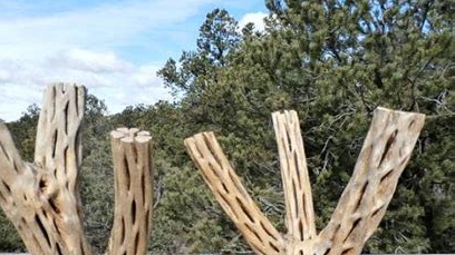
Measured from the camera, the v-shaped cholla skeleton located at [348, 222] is 639 millimeters away.
